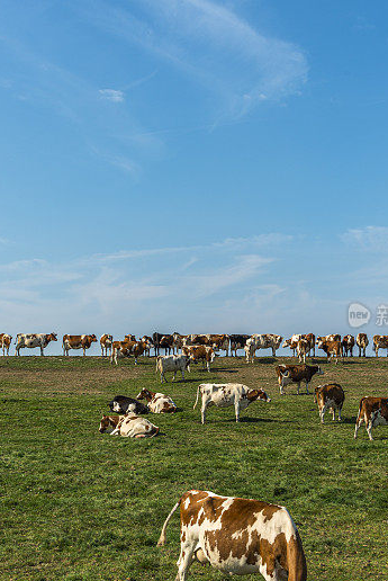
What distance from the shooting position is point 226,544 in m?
10.3

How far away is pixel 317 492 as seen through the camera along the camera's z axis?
57.1 feet

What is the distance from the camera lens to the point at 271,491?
1726 cm

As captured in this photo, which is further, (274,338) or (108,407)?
(274,338)

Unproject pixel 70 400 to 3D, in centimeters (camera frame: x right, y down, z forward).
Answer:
(-711, 639, 3584)

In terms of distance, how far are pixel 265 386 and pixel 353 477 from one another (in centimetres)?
2310

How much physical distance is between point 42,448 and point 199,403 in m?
12.1

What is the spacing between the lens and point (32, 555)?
1358 cm

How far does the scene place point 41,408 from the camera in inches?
1296

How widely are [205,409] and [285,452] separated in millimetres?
7462

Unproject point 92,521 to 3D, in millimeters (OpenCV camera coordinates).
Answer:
(-2560, 5882, 15587)

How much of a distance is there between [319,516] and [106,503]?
19.0 ft

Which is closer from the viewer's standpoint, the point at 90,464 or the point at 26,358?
the point at 90,464

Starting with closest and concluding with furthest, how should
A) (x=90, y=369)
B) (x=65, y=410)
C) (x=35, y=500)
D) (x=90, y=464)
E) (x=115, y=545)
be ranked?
(x=115, y=545), (x=35, y=500), (x=90, y=464), (x=65, y=410), (x=90, y=369)

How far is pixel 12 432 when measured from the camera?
87.1 ft

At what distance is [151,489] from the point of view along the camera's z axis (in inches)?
708

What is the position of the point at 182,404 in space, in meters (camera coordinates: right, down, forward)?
(-0.61, 6.31, 33.72)

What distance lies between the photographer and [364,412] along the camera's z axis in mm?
24242

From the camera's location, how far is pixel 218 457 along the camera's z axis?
21.1 meters

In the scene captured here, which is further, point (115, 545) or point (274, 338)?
point (274, 338)

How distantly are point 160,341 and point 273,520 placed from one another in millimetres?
50305

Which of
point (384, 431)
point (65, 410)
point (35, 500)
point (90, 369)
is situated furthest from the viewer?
point (90, 369)

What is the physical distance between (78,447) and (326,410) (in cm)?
1269
